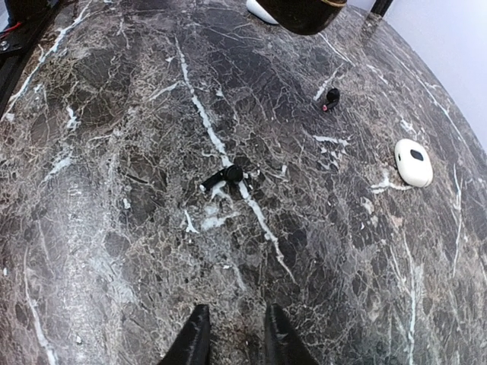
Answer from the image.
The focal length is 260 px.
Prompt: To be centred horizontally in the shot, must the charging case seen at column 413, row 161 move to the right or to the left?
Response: Left.

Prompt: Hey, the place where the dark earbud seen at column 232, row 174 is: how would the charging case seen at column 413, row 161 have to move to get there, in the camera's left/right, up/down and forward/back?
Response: Left by 17.9 cm, down by 1.5 cm, back by 2.7 cm.

